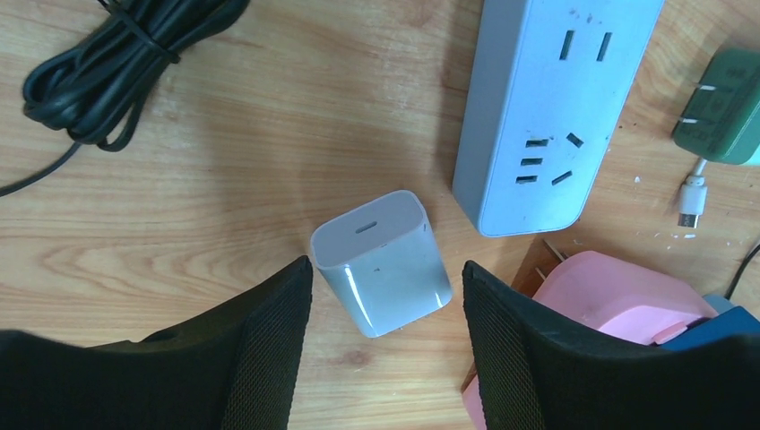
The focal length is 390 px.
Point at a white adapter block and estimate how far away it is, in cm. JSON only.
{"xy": [560, 47], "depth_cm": 10.5}
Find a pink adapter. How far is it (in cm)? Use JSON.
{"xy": [626, 300], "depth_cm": 14.7}
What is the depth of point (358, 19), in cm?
11.4
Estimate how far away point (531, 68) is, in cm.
10.7
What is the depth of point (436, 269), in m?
0.137
